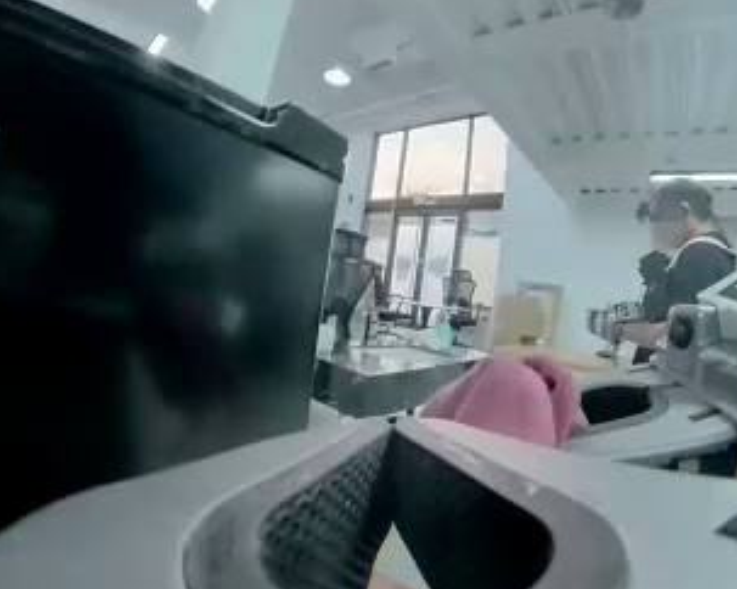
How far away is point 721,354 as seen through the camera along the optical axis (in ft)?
0.408

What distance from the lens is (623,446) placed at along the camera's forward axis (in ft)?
0.379

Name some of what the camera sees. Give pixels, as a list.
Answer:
- cloth (504, 400)

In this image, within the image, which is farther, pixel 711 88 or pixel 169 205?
pixel 711 88

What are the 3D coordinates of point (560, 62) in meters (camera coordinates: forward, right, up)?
(2.223, 1.459, 1.725)

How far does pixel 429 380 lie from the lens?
1.446 m

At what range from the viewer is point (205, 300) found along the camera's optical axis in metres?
0.180

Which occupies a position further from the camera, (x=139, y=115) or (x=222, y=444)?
(x=222, y=444)

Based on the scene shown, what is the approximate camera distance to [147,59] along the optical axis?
13.3 cm

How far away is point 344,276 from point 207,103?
2.052m

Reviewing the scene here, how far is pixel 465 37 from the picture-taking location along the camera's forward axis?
206.5 centimetres

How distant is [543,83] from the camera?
8.368 feet

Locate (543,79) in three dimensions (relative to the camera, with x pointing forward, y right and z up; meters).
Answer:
(2.480, 1.431, 1.725)

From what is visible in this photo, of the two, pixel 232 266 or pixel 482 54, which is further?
pixel 482 54

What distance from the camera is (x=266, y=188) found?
0.196 meters

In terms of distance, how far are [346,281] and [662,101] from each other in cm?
305.1

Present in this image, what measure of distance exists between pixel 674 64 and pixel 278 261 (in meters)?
3.246

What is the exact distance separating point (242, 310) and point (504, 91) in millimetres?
3117
